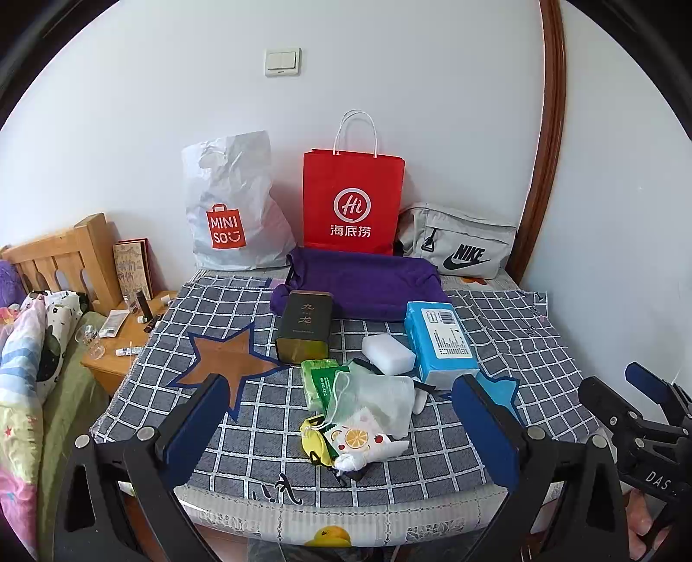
If a pointer landed on the blue tissue pack @ (439,342) when it was meant for the green tissue pack @ (310,383), which direction would correct it, left or right? left
Tapping the Miniso bag @ (229,208) on its right edge sends it which way, away from the centre or toward the centre of the image? away from the centre
Compared with the fruit-print pouch @ (359,441), which side edge of the frame is the brown star @ (225,363) closer to, right or left? left
Between the fruit-print pouch @ (359,441) and the brown star @ (225,363), which has the smaller pixel column number, counting from the image's left edge: the brown star @ (225,363) or the fruit-print pouch @ (359,441)? the brown star
